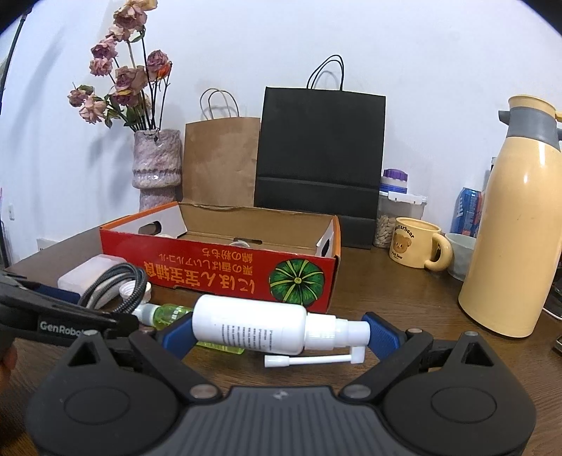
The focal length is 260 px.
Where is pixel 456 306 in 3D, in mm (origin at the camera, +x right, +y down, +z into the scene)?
(258, 78, 319)

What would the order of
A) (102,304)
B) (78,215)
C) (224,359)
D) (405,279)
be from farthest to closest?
1. (78,215)
2. (405,279)
3. (102,304)
4. (224,359)

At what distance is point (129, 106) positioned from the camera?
0.472 meters

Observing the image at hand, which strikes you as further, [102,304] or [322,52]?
[322,52]

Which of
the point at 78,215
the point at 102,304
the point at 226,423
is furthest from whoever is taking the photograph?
the point at 78,215

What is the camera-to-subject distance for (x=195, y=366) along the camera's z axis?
0.202 metres

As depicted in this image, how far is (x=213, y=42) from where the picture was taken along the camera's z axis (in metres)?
0.535

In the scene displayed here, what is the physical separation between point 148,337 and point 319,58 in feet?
2.290

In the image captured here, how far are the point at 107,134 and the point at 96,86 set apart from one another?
223 millimetres

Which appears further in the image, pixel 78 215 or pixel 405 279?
pixel 78 215

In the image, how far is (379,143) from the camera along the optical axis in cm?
47.0

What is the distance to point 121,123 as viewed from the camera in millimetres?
658

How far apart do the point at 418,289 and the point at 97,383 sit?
416 millimetres

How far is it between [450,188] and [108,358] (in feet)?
2.447

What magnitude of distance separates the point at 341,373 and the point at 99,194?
0.947 m

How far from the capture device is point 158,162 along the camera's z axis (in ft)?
1.839

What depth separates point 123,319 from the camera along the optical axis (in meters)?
0.157

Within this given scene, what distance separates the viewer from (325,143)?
1.621ft

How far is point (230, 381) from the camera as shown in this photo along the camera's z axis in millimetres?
190

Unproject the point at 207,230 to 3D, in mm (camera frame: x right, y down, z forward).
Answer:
(-158, -48, 538)

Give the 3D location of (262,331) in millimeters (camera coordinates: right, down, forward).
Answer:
(-9, 37, 121)

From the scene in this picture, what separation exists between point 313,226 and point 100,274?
36.9 cm

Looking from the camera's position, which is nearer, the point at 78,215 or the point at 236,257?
the point at 236,257
